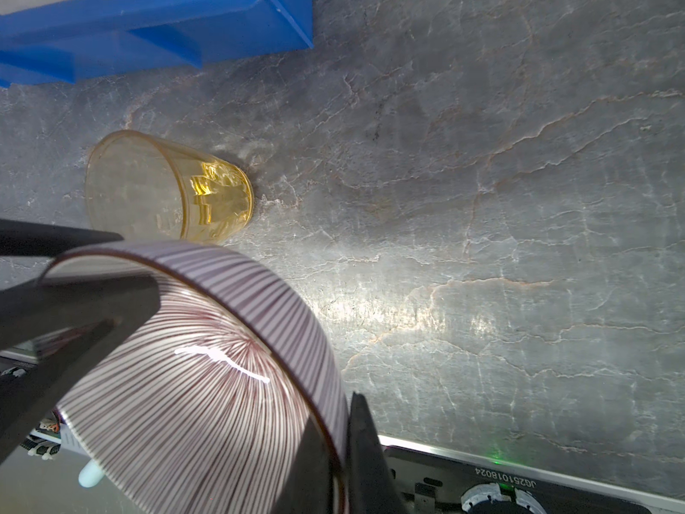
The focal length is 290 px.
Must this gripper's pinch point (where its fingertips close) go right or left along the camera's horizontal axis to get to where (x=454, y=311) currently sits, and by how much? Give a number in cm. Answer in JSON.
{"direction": "right", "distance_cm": 9.1}

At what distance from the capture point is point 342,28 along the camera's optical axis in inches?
8.21

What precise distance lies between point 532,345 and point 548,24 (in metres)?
0.202

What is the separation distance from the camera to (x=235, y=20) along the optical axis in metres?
0.170

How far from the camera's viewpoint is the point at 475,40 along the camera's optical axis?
189 millimetres

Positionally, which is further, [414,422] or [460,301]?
[414,422]

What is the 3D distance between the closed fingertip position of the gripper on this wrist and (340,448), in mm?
25

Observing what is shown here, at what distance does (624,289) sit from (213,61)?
0.350 meters

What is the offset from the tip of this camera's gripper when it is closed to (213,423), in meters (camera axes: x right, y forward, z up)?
(-0.056, 0.038, -0.024)

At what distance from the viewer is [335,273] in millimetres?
249

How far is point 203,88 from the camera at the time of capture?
24.9cm

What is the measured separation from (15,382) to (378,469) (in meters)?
0.111

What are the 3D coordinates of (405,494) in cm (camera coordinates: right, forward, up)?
(5.5, 26.2, -19.6)

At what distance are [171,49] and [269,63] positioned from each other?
2.74 inches

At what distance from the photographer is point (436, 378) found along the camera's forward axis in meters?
0.244

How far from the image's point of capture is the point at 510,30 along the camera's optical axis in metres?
0.183

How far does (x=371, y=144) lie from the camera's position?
0.220 metres

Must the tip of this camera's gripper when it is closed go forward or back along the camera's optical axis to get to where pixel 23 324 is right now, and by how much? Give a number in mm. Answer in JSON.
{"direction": "back", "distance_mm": 22}

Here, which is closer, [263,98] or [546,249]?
[546,249]

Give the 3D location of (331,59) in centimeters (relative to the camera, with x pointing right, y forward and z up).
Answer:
(-0.8, 21.5, 14.1)

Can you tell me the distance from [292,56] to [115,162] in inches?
5.77

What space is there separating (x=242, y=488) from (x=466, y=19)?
0.912ft

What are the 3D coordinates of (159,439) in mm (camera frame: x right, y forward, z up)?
(-79, 124, -73)

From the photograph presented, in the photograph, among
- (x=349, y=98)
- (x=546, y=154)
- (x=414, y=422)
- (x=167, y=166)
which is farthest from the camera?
(x=414, y=422)

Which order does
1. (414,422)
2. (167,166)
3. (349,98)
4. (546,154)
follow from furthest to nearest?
(414,422) > (349,98) > (546,154) > (167,166)

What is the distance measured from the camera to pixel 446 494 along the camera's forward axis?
24.9 cm

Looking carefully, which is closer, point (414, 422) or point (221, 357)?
point (221, 357)
